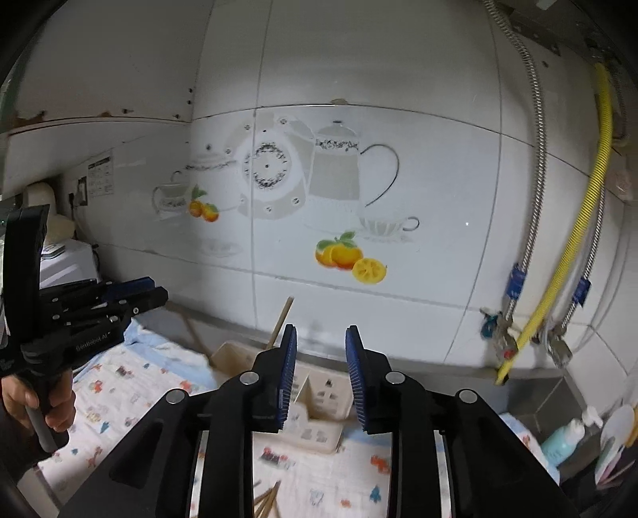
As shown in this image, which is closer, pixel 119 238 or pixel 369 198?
pixel 369 198

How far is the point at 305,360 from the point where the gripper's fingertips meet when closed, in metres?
0.280

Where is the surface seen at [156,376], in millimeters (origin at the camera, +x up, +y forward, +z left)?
(-220, 397, 339)

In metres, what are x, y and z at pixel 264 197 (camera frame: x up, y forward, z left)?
(0.103, 0.329, 0.076)

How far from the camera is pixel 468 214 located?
10.44 inches

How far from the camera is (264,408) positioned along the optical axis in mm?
66

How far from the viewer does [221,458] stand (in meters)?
0.043

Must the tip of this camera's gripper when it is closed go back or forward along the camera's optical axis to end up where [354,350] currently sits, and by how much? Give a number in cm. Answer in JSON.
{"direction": "back", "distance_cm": 3.1}

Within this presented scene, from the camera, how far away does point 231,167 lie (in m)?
0.322

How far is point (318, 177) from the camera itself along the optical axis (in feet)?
0.984

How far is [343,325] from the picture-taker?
37.4cm

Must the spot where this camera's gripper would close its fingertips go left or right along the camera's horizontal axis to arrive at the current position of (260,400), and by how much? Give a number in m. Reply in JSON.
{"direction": "left", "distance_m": 0.020}

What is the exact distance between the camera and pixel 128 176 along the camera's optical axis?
379mm

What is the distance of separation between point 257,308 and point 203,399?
13.63 inches

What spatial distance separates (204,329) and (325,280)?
258 millimetres

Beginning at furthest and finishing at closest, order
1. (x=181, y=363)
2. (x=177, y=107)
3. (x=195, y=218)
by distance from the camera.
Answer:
(x=181, y=363), (x=195, y=218), (x=177, y=107)

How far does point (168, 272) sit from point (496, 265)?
0.581 m

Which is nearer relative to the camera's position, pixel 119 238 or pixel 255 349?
pixel 255 349

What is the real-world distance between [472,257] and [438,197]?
0.094 meters

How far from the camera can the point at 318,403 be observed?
327mm

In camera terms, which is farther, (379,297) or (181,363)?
(181,363)

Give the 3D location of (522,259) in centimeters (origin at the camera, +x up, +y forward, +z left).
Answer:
(1.5, 23.5, -26.2)

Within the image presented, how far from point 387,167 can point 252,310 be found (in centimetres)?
31.1

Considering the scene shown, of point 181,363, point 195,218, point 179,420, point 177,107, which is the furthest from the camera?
point 181,363

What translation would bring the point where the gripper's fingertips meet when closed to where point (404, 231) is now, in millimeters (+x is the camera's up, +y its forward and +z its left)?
(87, 168, -109)

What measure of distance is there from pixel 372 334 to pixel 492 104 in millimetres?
382

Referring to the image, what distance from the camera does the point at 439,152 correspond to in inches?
9.75
